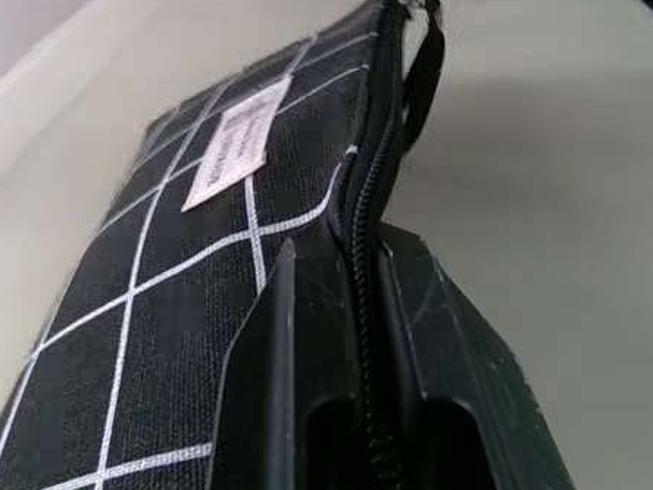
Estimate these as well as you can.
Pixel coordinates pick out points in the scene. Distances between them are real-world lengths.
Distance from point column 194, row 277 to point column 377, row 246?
0.053 meters
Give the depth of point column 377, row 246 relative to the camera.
0.084 meters
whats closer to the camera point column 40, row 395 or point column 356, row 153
point column 356, row 153
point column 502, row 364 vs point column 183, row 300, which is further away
point column 183, row 300
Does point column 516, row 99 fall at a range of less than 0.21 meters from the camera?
no
